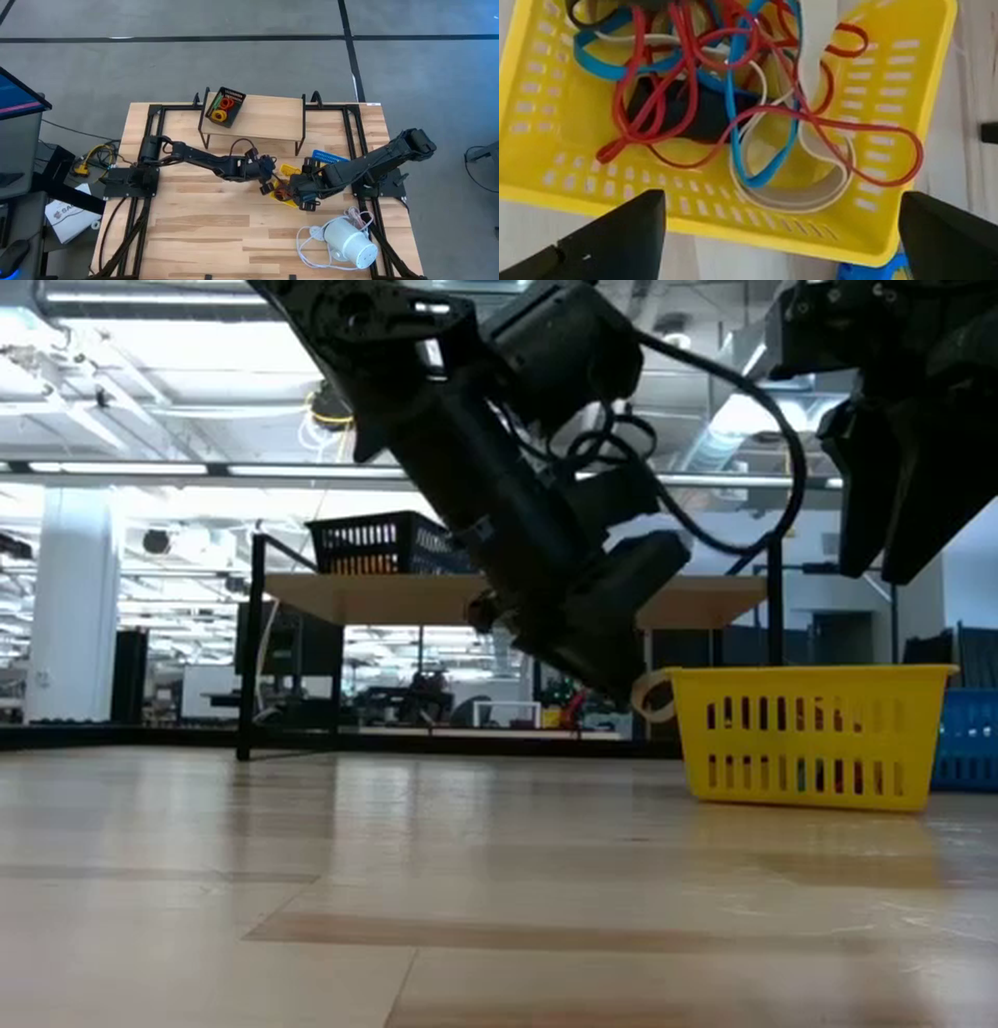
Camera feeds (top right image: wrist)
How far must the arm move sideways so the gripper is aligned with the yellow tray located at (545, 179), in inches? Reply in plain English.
Laterally, the yellow tray located at (545, 179) lies away from the gripper tips by 3.1 in to the left.
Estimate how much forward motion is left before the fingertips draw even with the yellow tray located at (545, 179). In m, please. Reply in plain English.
The fingertips would come level with the yellow tray located at (545, 179) after a forward move of 0.044 m.
